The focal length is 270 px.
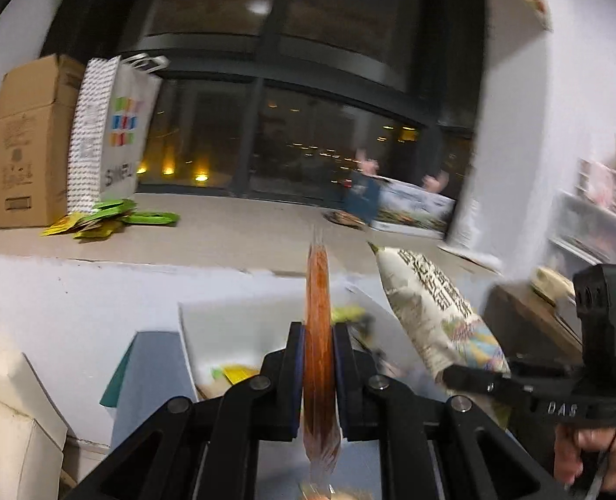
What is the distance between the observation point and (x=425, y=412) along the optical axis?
2.51 inches

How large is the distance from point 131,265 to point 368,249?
1.624 ft

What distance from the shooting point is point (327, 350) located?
0.355 ft

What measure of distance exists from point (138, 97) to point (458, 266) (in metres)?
1.028

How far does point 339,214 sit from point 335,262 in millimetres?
281

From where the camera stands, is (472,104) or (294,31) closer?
(294,31)

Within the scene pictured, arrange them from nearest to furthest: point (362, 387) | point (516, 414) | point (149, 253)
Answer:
point (362, 387)
point (516, 414)
point (149, 253)

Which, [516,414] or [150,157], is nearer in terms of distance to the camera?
[516,414]

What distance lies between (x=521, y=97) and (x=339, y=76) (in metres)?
0.632

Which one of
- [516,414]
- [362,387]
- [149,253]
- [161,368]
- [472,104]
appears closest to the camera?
[362,387]

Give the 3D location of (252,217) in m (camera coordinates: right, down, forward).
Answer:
(-0.144, -0.085, 0.690)

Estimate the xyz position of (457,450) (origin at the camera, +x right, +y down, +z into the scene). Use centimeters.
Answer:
(3.9, 5.2, 4.7)

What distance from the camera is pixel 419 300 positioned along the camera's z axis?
183 millimetres

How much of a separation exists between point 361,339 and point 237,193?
2.341 feet

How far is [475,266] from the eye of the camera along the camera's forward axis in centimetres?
67.1

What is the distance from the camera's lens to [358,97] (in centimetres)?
84.5

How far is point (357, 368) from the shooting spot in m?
0.091

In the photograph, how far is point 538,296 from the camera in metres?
0.575

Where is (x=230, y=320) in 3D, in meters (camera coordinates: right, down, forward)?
(-0.109, 0.098, 0.357)

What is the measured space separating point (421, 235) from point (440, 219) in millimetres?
103

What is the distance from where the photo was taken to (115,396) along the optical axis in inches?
15.77

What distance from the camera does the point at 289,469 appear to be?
0.745 feet

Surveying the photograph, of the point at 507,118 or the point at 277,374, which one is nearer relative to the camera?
the point at 277,374
